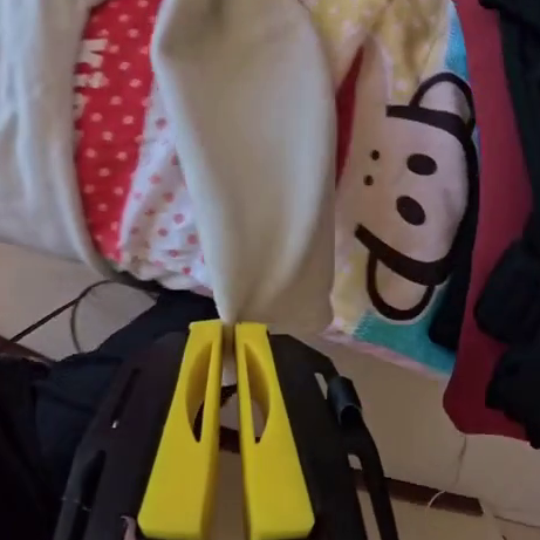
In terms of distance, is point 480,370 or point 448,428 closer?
point 480,370

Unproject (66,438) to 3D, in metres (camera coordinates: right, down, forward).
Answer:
(-0.255, 0.204, 0.317)

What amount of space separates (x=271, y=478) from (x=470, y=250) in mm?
259

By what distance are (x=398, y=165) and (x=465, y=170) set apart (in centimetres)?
5.9

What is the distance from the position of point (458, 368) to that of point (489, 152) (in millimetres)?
162

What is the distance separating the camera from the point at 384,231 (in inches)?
10.19

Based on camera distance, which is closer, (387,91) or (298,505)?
(298,505)

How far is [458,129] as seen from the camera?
0.790ft

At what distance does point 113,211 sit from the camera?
0.902 feet

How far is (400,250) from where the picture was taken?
0.260 m

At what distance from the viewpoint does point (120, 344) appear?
1.180 ft

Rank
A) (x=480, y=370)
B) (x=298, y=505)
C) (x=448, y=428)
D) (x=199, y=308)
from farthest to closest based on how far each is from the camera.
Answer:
(x=448, y=428) → (x=199, y=308) → (x=480, y=370) → (x=298, y=505)

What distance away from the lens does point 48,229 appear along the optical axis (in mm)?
273

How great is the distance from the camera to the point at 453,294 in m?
0.259

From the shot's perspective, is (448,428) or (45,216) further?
(448,428)

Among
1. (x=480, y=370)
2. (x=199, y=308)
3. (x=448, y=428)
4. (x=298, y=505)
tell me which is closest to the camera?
(x=298, y=505)

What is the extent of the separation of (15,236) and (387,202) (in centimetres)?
36.3

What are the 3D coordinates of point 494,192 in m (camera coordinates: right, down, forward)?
(0.157, -0.060, 0.202)

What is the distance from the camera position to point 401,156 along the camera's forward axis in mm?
251

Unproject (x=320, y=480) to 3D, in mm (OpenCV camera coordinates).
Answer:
(12, 45, 61)

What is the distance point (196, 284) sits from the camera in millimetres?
301

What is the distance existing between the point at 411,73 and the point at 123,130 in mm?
241

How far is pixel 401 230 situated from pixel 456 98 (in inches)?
4.88
